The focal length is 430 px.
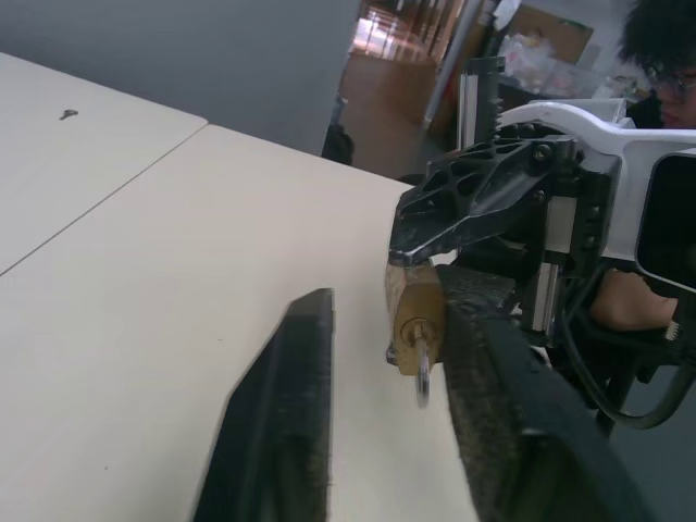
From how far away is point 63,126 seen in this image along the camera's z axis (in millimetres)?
452

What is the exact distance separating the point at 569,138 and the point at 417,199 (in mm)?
66

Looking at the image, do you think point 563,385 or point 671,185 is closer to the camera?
point 563,385

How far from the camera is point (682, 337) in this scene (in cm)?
15.3

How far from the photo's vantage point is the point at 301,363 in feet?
0.231

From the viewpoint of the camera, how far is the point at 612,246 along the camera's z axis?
15.3 centimetres

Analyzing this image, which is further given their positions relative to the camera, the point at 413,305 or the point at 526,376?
the point at 413,305

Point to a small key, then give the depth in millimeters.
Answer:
[422,375], 91 millimeters

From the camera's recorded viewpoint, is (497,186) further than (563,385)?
Yes

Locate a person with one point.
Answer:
(665, 53)

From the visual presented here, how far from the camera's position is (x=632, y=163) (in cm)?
14.4

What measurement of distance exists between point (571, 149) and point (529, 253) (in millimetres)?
39

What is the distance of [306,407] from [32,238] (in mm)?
325

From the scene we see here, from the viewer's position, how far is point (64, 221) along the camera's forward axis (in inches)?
12.84

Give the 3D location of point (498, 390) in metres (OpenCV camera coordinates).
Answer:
(0.022, 0.019, 0.063)

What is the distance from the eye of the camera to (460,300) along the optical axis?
89mm

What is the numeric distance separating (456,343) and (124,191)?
0.376 meters

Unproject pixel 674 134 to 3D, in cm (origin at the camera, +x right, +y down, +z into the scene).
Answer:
(10.7, -4.2, 13.8)

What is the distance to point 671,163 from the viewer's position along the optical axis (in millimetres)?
134
